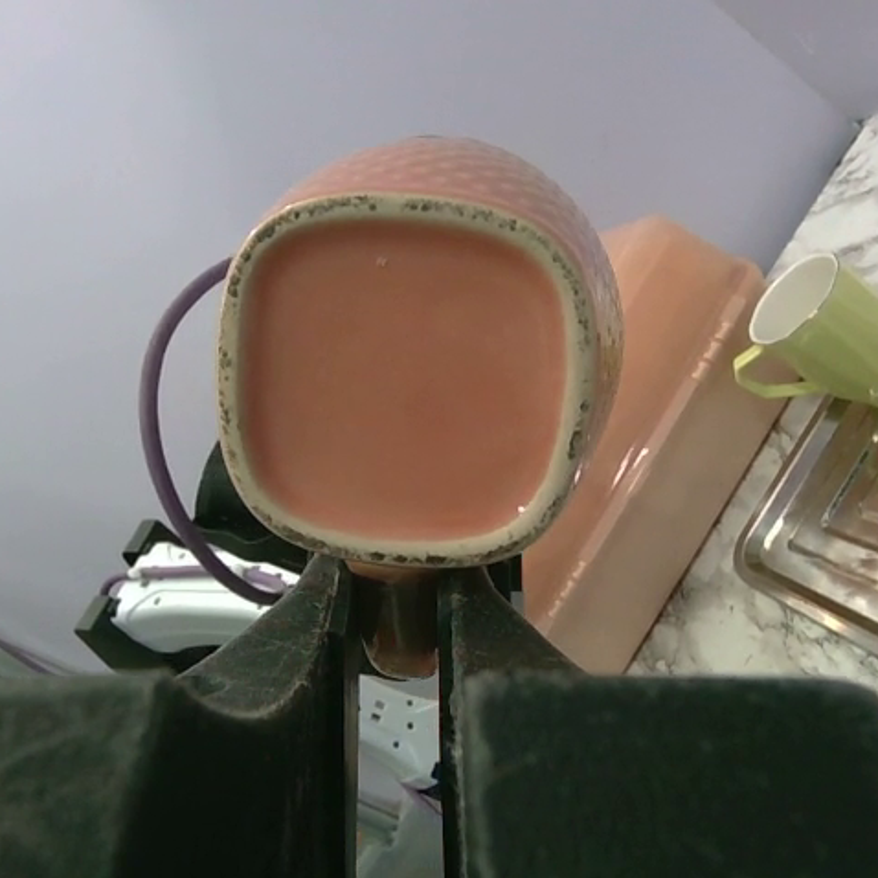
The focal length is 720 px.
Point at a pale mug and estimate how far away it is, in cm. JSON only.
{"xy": [853, 349], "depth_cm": 52.4}
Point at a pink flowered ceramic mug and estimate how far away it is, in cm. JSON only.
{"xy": [421, 326], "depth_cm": 9.4}
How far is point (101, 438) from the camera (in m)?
0.785
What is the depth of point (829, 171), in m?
0.872
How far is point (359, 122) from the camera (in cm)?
77.3
